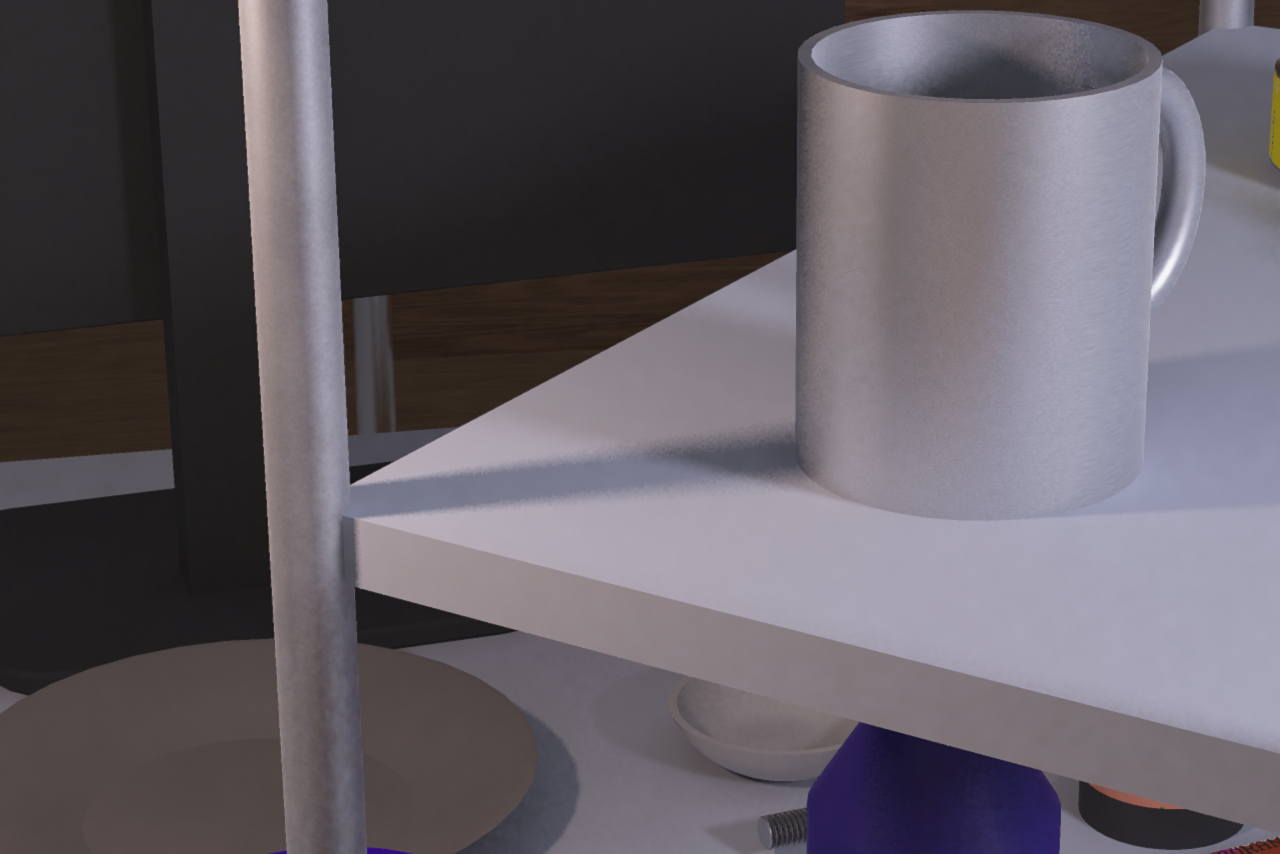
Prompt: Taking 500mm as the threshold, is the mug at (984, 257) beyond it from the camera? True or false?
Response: true

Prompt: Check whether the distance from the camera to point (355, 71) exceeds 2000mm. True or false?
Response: false

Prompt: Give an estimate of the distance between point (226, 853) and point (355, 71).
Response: 322mm

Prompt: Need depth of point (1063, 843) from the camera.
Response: 1066mm

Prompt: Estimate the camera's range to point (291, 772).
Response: 732mm

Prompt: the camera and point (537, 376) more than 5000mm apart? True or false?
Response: false

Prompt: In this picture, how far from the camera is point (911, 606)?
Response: 663mm

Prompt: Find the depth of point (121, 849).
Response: 1095mm

